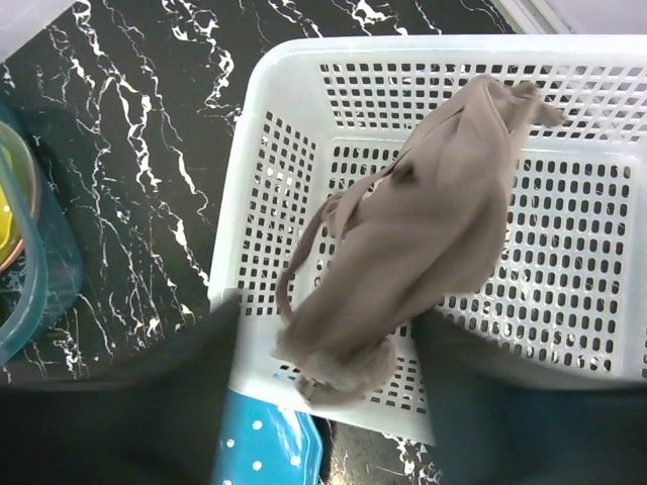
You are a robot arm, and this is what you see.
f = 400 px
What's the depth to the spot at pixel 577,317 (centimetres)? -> 32.1
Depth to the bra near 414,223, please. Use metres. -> 0.129
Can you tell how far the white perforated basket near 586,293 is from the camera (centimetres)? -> 32.1
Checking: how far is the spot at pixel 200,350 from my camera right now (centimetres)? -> 10.1
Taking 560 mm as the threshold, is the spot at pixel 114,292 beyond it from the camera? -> no
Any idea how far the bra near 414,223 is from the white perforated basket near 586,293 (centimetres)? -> 26.9
